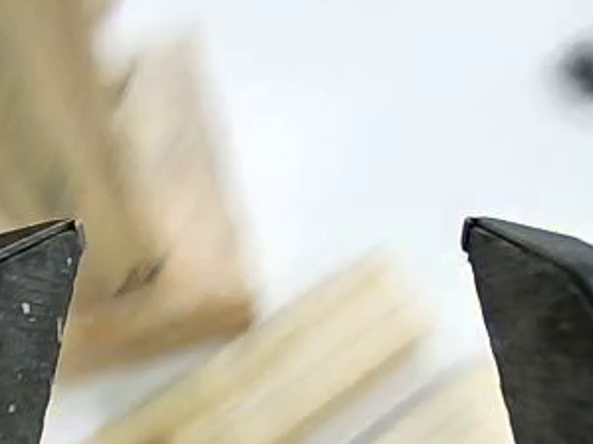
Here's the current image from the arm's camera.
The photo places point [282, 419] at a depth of 186 mm.
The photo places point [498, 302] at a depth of 91 mm.
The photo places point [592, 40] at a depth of 283 mm.
